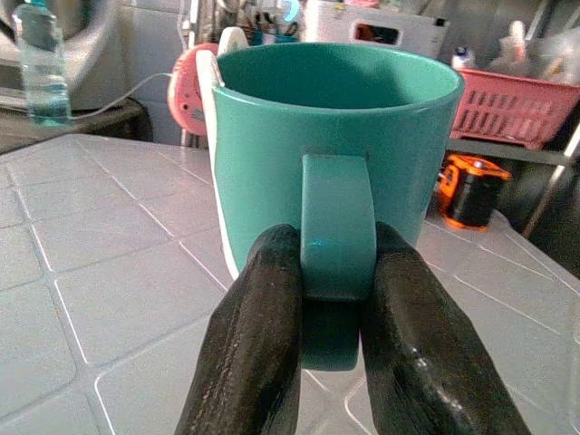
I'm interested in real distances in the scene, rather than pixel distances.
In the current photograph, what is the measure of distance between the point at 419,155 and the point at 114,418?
0.640ft

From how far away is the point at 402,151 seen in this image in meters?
0.094

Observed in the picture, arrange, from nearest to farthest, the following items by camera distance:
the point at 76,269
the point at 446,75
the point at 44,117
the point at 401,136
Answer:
the point at 401,136
the point at 446,75
the point at 76,269
the point at 44,117

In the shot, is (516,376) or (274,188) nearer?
(274,188)

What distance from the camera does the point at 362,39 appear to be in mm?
625

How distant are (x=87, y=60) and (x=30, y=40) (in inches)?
4.84

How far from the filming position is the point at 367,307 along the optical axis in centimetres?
7.3

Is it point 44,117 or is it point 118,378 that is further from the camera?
point 44,117

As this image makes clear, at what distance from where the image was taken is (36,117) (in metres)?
0.700

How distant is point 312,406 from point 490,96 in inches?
25.27

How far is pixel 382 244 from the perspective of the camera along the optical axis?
0.077m

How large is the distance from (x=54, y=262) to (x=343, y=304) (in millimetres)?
308

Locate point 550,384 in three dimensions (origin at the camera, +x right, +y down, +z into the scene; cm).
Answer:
(18.4, 12.1, 25.7)

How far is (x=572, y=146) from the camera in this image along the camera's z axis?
0.688 meters

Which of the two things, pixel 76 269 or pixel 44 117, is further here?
pixel 44 117

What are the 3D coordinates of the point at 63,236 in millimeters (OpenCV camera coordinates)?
(-212, 23, 344)

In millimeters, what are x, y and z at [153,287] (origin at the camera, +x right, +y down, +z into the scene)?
(-108, 60, 291)

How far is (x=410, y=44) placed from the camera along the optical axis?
62.4cm

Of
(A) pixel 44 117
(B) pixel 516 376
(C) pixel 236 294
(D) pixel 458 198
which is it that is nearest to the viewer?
(C) pixel 236 294

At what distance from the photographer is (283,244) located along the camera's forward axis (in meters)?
0.078

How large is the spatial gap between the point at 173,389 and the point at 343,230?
18.3 centimetres

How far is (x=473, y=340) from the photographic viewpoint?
6.0cm

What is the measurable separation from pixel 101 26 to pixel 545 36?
3.370ft
